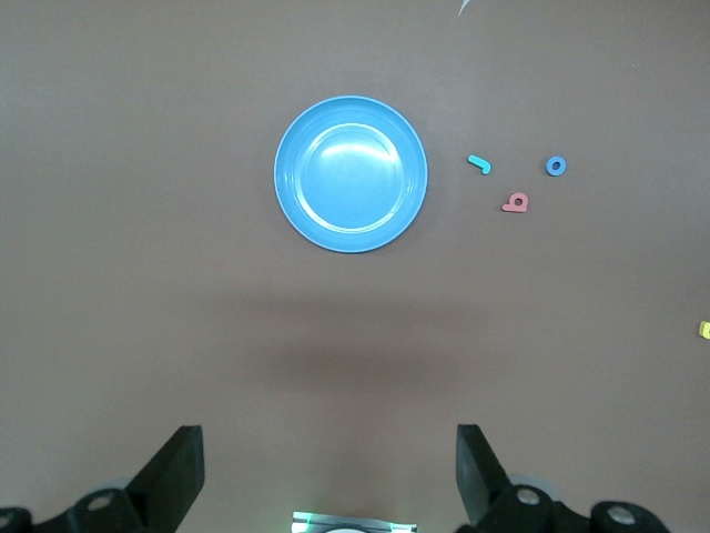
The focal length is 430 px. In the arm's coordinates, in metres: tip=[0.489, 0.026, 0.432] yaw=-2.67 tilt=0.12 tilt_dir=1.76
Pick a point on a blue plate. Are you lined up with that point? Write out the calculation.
Blue plate: at (352, 173)
Going straight down, the gripper lands at: (361, 253)
Gap right in the image ~ -0.011 m
Gap up in the image ~ 0.103 m
Image right, in the arm's axes = (cos(yaw), sin(yaw)) = (cos(-2.67), sin(-2.67)) = (-0.891, -0.454)
Image up, in the arm's axes = (-sin(yaw), cos(yaw)) = (0.454, -0.891)
Move = gap right * image right + gap up * image up = -0.011 * (-0.891, -0.454) + 0.103 * (0.454, -0.891) = (0.057, -0.087) m
Target = tip + move = (0.489, 0.026) + (0.057, -0.087) = (0.546, -0.061) m
Length of the move = sqrt(0.057**2 + (-0.087)**2) = 0.104 m
Lined up (within 0.02 m)? 0.104 >= 0.02, so no
